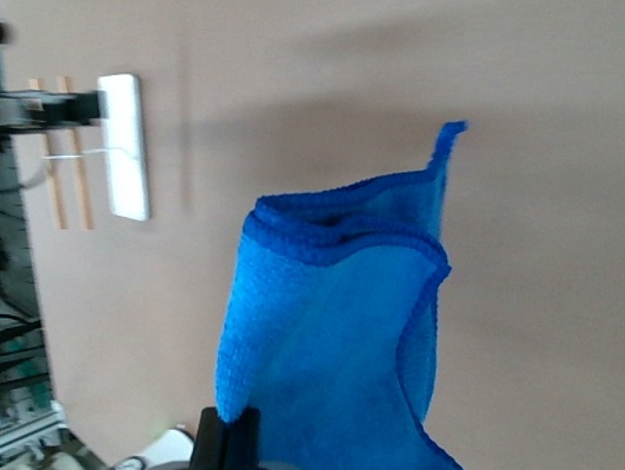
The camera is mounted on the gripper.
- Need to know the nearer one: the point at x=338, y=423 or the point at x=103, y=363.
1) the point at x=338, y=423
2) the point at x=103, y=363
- 1
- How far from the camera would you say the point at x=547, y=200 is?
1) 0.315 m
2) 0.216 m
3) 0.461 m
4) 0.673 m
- 3
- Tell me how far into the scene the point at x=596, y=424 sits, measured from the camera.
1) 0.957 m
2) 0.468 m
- 2
